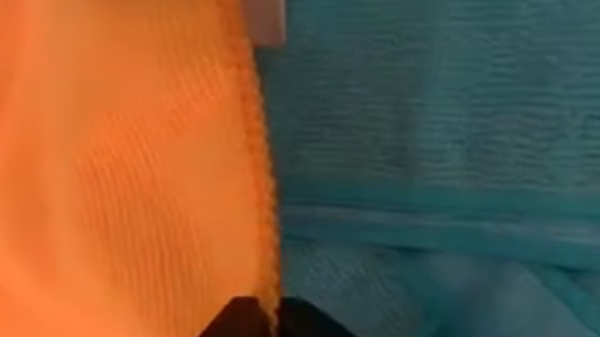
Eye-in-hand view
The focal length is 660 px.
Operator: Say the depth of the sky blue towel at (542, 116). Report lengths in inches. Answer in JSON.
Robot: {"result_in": 5.7}
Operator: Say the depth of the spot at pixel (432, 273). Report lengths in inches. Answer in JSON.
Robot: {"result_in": 6.2}
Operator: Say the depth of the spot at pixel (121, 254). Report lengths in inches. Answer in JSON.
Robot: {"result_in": 5.9}
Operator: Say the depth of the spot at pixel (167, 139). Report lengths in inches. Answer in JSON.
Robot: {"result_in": 5.6}
